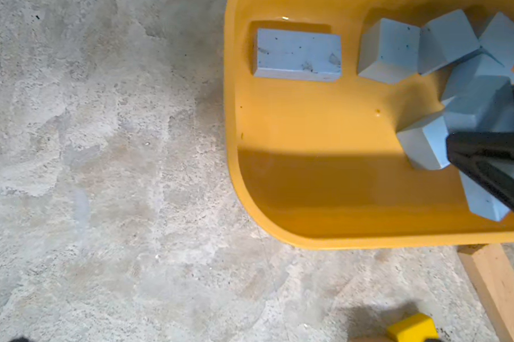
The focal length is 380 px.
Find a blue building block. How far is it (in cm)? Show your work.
Position in the image: (449, 40)
Edge pixels: (433, 19), (451, 62)
Apparent size = sqrt((451 - 433)**2 + (62 - 19)**2) = 47 px
Actual size ~ 3.1 cm
Distance from the camera = focal length * actual size / apparent size = 380 * 3.1 / 47 = 25.1 cm
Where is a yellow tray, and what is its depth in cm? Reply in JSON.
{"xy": [331, 189], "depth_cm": 27.1}
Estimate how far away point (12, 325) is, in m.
0.237
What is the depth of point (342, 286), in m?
0.267
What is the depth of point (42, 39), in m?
0.261
